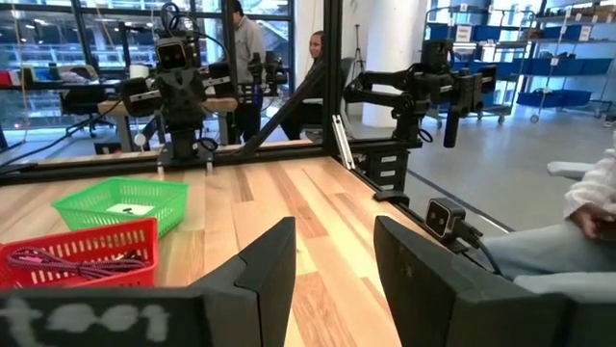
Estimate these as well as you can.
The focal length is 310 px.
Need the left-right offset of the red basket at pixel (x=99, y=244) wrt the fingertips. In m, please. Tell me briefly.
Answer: 0.259 m left, approximately.
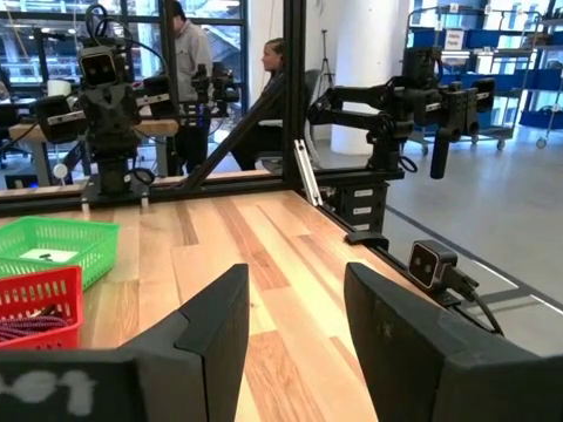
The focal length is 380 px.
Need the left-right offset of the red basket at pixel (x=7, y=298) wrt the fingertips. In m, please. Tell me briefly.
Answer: 0.261 m left, approximately.
